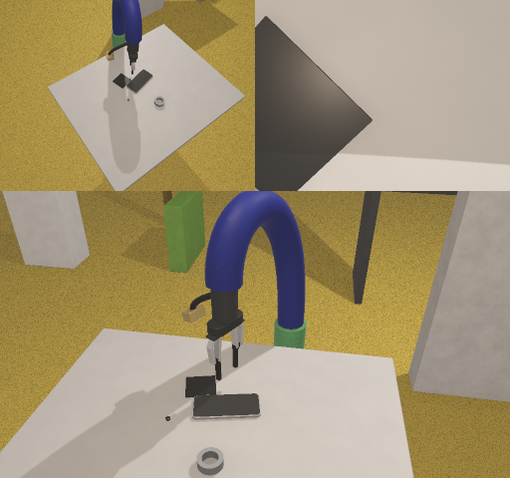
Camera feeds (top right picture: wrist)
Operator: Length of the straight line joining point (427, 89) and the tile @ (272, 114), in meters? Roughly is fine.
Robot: approximately 0.08 m
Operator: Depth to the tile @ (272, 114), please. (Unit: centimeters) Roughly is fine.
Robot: approximately 15 cm
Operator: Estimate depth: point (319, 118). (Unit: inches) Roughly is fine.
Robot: approximately 6 in
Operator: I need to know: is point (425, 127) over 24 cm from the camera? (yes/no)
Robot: no
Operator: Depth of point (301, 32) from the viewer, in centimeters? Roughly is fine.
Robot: approximately 14 cm
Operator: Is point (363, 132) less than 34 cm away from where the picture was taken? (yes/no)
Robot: yes
